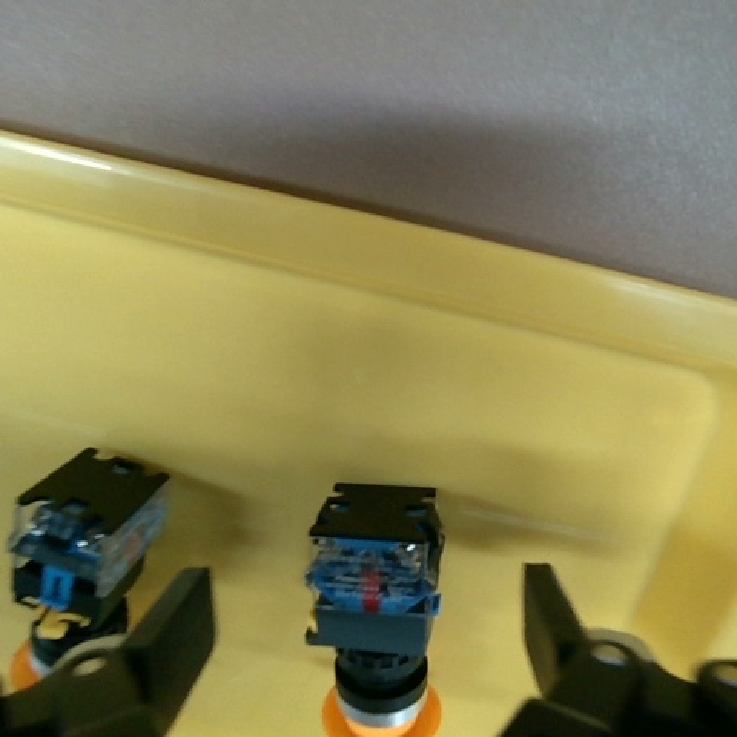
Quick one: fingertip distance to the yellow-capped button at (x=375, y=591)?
~0.3 cm
